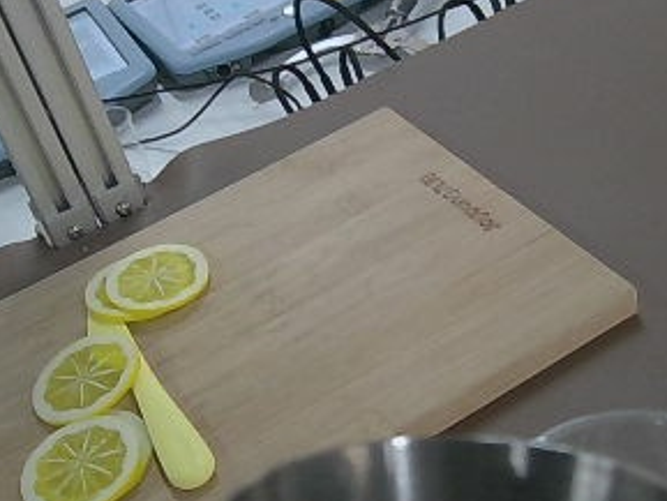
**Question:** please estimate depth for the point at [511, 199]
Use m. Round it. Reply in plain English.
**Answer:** Measured from the camera, the point at [511, 199] is 0.58 m away.

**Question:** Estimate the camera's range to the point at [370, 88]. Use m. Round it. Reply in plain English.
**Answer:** Seen from the camera, the point at [370, 88] lies at a depth of 0.74 m.

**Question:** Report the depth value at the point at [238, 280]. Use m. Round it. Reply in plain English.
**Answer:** The camera is separated from the point at [238, 280] by 0.59 m.

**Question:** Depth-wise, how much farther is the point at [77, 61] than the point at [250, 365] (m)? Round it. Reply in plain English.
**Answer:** Along the depth axis, the point at [77, 61] lies beyond the point at [250, 365] by 0.09 m.

